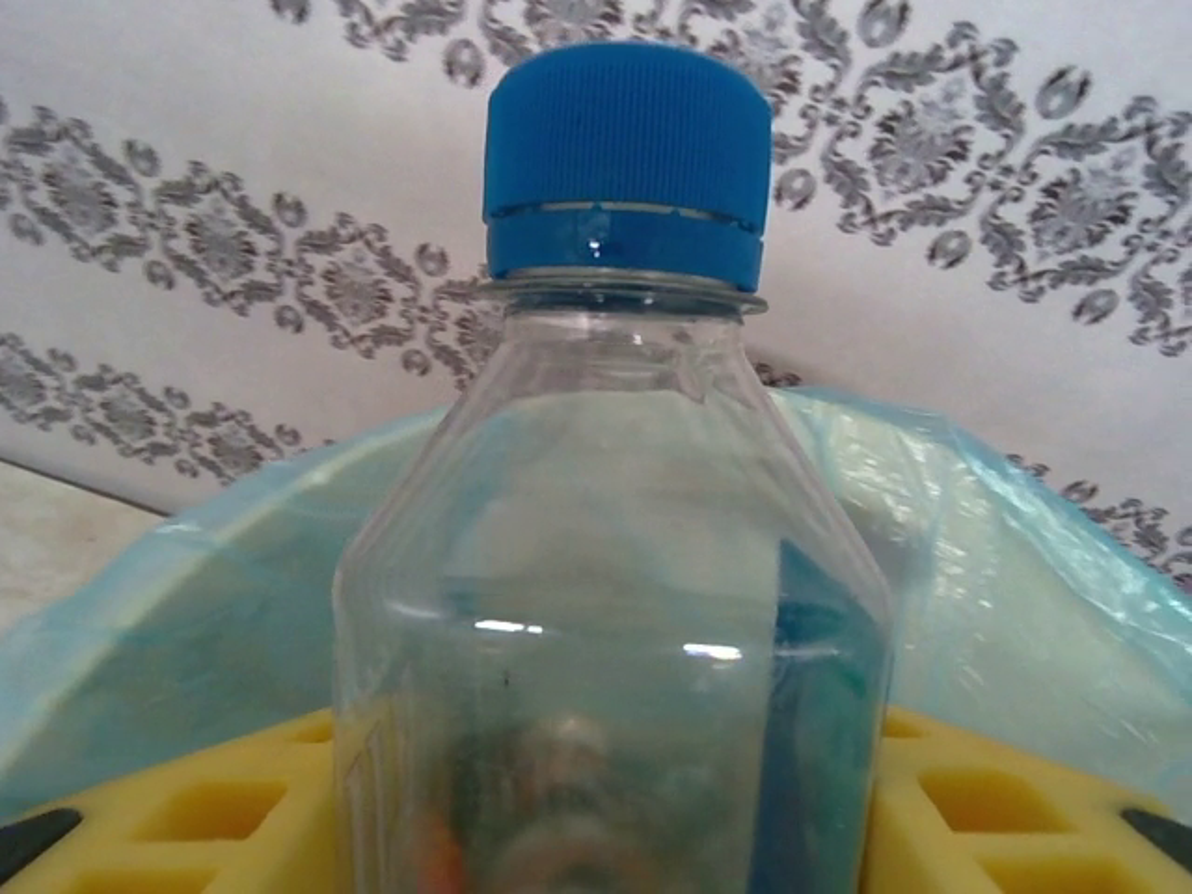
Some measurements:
Prompt: I'd like to know the width of the blue cap.
Response: 20 mm

Prompt: The blue cap: how long?
Response: 29 mm

